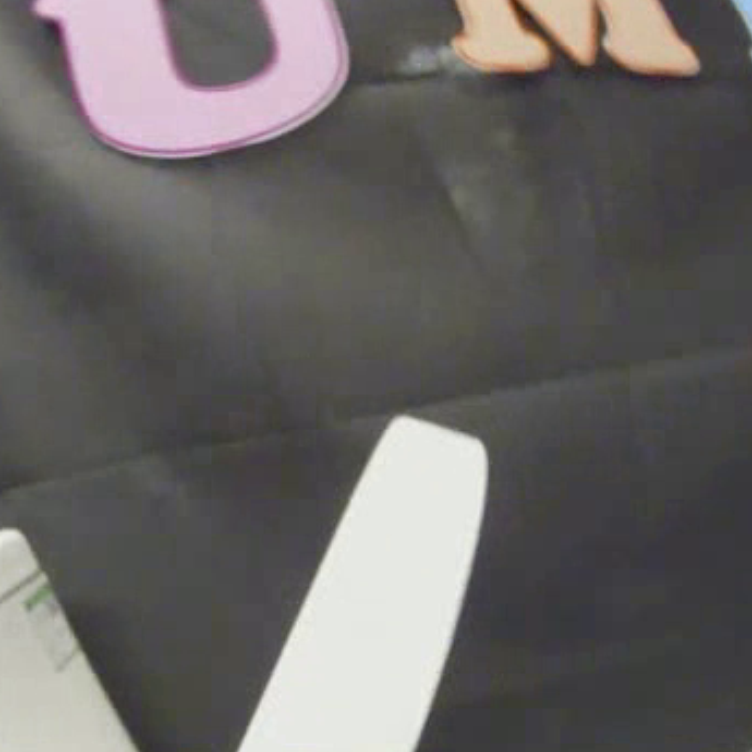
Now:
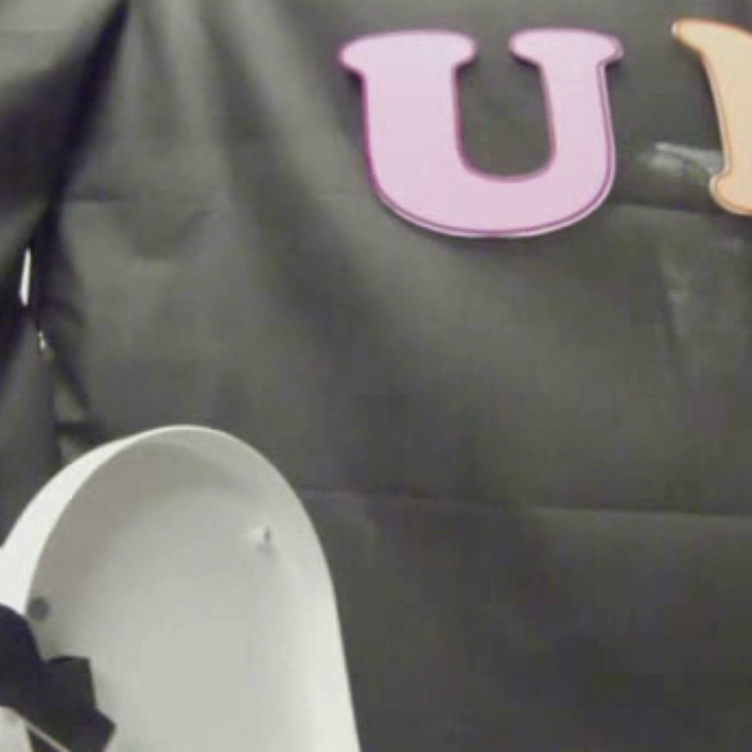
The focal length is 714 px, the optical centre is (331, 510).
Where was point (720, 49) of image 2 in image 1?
out of view
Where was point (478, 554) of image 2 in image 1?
[302, 489]
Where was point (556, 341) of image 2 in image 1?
[320, 243]
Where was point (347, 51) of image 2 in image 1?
[41, 0]
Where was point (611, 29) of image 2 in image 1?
out of view
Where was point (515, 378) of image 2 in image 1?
[286, 292]
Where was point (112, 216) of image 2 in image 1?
out of view
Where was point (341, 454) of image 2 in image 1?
[122, 418]
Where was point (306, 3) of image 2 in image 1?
out of view
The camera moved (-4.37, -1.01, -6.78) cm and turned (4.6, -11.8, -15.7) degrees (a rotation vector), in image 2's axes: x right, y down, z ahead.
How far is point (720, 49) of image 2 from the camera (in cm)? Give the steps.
In image 1: out of view, so can't triangulate
Depth by eye ≈ 57.6 cm
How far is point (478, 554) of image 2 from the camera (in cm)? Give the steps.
In image 1: (302, 489)
Lens distortion: too large to triangulate
Depth by eye ≈ 73.3 cm
